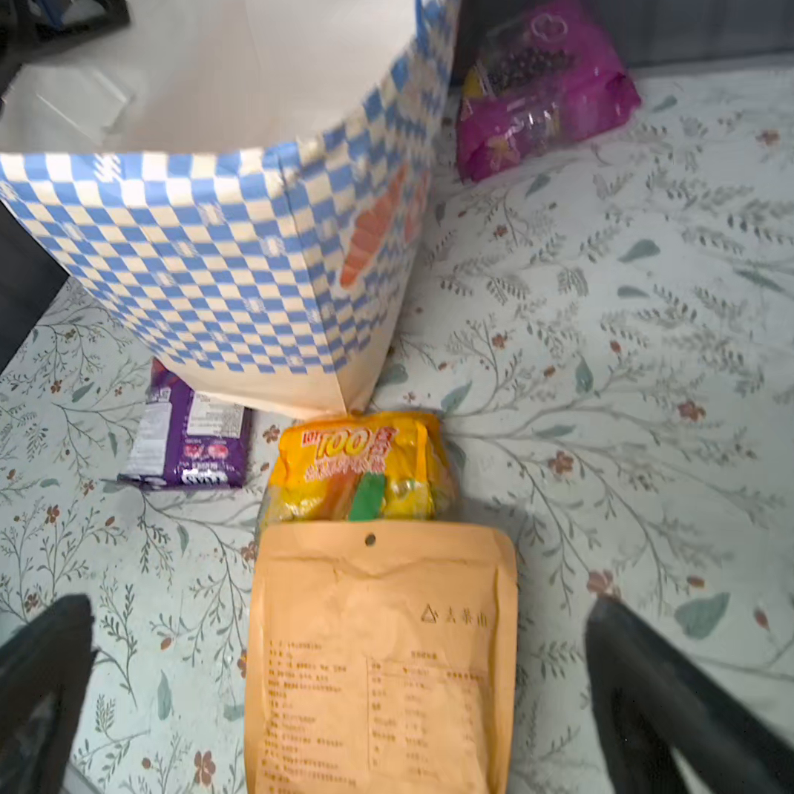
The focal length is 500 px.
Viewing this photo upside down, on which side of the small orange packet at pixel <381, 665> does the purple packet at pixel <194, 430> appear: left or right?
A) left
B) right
B
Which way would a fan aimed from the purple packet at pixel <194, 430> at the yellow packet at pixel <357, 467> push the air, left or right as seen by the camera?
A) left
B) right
B
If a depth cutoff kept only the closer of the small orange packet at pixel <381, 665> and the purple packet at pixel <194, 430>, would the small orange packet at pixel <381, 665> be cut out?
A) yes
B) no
B
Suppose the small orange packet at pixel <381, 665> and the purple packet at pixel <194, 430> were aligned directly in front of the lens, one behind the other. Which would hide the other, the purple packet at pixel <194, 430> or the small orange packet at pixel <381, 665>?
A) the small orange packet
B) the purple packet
A
